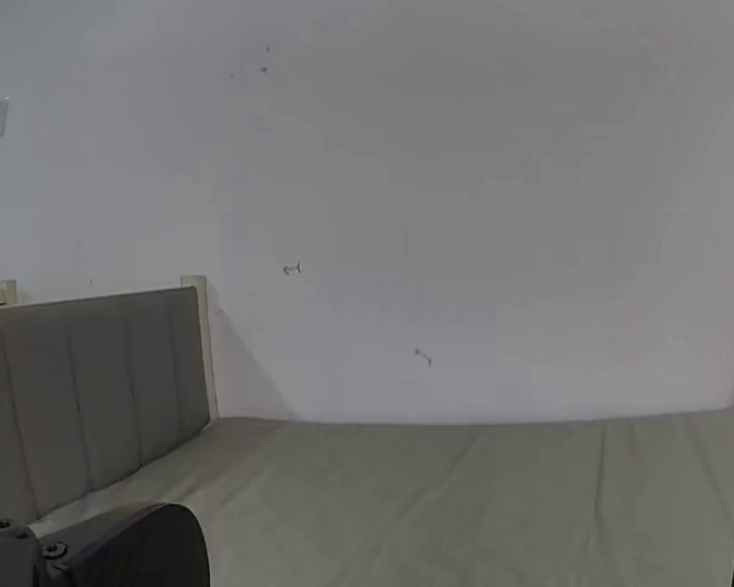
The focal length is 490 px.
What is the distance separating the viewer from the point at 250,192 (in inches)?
49.96

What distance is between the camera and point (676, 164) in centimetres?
99.2

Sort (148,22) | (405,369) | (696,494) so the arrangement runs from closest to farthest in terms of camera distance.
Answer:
(696,494), (405,369), (148,22)

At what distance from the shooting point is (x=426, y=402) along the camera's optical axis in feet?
3.907

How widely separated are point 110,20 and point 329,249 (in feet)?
3.745

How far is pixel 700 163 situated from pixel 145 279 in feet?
5.041

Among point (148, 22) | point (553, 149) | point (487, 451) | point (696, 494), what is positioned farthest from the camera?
point (148, 22)

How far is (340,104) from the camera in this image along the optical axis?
46.98 inches

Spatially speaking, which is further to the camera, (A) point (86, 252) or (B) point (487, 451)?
(A) point (86, 252)

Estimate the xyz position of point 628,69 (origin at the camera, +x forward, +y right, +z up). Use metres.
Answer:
(1.001, 0.624, 0.558)

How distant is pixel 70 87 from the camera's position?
1.425 m

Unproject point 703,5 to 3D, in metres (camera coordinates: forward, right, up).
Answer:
(0.923, 0.849, 0.769)

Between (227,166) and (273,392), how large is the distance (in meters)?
0.610

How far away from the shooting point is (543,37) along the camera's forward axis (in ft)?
3.444

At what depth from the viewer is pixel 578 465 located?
0.830 meters

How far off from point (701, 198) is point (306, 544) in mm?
1128

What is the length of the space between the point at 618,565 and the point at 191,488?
72.8 centimetres

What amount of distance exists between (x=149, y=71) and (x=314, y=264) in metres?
0.818

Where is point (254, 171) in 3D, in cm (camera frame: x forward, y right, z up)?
(126.2, -30.4, 31.5)

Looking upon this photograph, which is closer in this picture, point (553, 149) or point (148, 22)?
point (553, 149)

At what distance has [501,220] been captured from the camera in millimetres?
1115

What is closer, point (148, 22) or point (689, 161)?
point (689, 161)

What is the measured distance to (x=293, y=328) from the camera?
4.145ft
